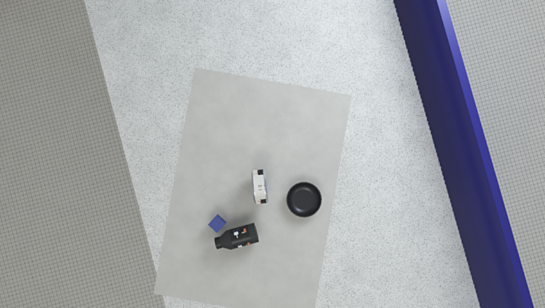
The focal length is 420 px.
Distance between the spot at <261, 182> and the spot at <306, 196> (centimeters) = 14.6
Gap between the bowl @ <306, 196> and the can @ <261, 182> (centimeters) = 4.6
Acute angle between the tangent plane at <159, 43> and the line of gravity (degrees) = 90
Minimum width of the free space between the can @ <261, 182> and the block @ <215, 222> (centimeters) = 9.2
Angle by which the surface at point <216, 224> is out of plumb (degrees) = 90
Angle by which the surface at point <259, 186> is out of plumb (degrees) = 86
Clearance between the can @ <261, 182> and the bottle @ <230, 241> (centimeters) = 5.1
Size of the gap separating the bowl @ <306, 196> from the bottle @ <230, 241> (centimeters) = 9.5
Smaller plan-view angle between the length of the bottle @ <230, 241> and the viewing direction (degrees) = 73
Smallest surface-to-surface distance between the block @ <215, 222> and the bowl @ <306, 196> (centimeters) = 16.3
